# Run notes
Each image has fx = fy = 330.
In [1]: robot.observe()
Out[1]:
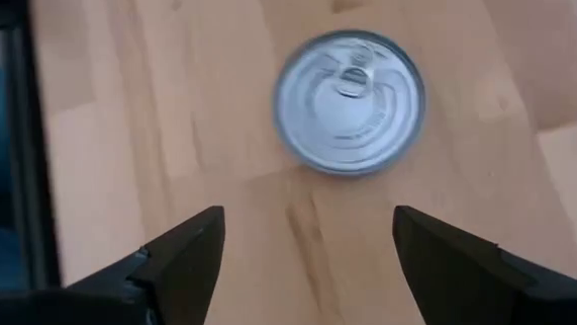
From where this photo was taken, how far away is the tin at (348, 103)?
19.1cm
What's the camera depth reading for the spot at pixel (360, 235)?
20.9cm
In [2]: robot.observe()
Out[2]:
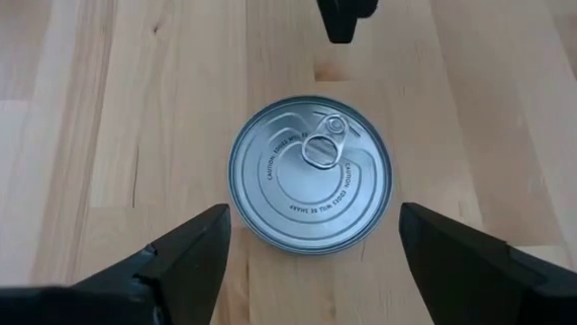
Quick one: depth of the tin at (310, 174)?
17.3cm
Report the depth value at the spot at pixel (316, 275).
18.5cm
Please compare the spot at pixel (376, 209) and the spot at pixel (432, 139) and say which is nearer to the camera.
The spot at pixel (376, 209)
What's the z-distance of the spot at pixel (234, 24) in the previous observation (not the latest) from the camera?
24.0cm
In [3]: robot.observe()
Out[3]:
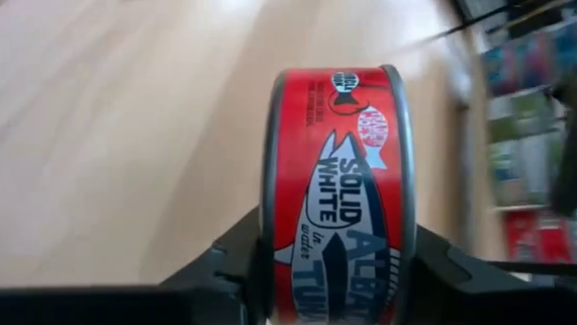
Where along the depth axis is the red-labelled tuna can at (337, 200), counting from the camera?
7.0cm
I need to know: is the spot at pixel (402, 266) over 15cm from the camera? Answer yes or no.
No
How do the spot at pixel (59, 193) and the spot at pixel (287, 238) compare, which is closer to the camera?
The spot at pixel (287, 238)
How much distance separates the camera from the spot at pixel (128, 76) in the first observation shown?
24.9cm
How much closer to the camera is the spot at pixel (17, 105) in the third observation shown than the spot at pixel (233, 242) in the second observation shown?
6.7cm
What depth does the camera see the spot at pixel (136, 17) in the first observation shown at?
25.4cm
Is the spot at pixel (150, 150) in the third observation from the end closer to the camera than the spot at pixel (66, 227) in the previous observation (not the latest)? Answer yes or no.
No
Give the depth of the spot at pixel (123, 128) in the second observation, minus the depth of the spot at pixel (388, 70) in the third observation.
12.2cm
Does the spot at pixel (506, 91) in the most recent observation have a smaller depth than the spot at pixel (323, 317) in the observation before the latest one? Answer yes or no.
No
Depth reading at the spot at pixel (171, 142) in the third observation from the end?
23.6cm
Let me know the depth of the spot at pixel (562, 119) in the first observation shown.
20.0cm
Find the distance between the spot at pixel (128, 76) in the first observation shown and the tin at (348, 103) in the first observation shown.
17.1cm
